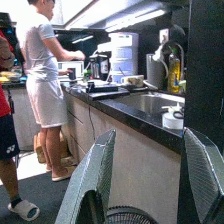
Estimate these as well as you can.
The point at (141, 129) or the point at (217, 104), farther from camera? The point at (141, 129) is deeper.
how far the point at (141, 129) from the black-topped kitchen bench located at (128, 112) Around 4.0 in.
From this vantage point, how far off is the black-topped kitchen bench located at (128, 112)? The black-topped kitchen bench located at (128, 112) sits about 27.1 in away.
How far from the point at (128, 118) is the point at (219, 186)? The distance is about 24.2 in.
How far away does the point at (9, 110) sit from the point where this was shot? About 43.8 in from the camera.
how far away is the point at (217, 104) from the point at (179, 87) Roughly 29.9 in.
